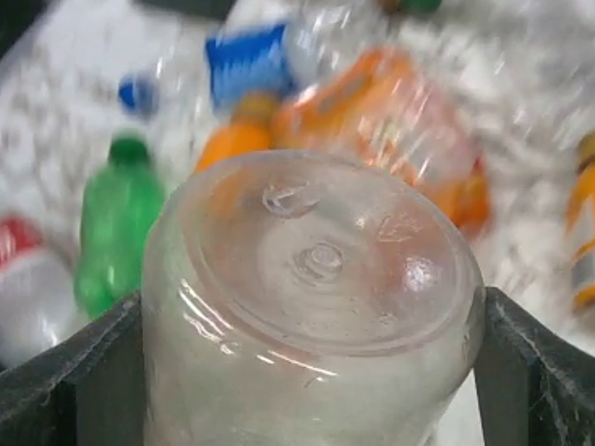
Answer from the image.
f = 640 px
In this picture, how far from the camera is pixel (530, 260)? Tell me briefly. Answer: Pixel (530, 260) sits 395mm from the camera.
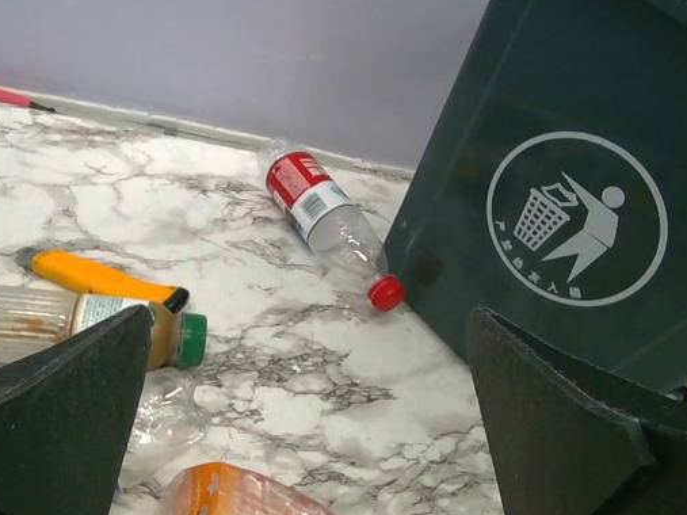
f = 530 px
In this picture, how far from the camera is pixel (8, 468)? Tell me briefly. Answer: Pixel (8, 468) sits 83mm from the camera.
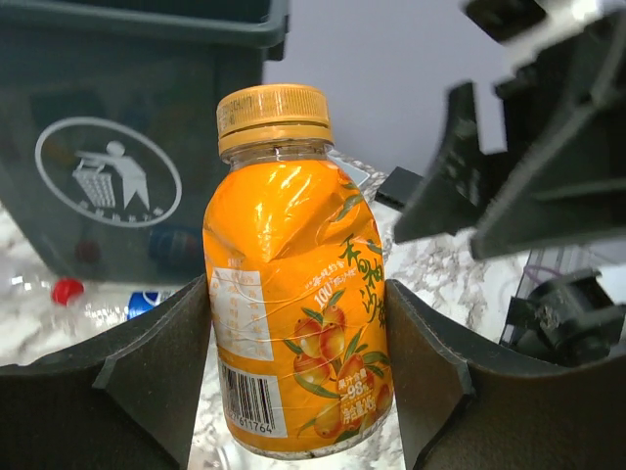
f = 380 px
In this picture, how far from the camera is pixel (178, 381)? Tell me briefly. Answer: Pixel (178, 381) sits 107mm from the camera.
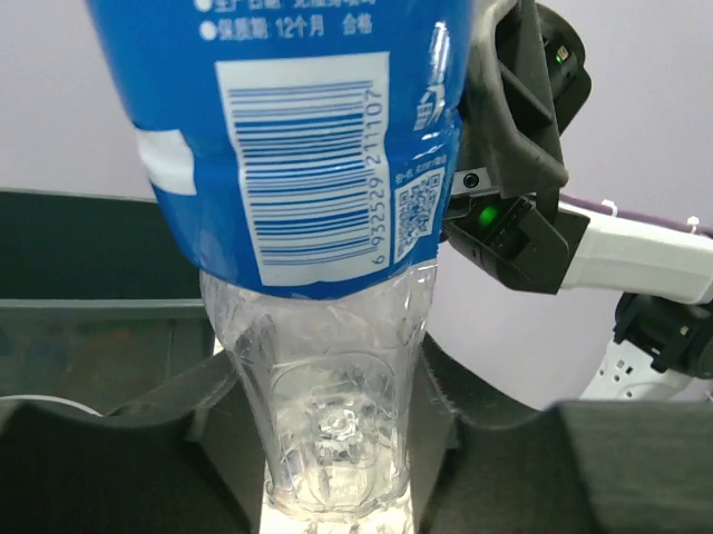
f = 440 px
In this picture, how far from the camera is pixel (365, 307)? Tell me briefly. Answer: Pixel (365, 307) sits 85mm from the camera.
